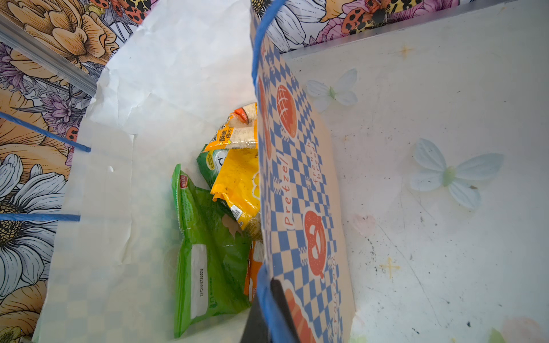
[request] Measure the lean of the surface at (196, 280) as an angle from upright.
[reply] approx. 14 degrees
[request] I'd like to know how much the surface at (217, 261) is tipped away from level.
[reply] approx. 73 degrees
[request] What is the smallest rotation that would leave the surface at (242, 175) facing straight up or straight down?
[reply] approx. 26 degrees
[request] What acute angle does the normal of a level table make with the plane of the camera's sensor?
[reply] approx. 62 degrees
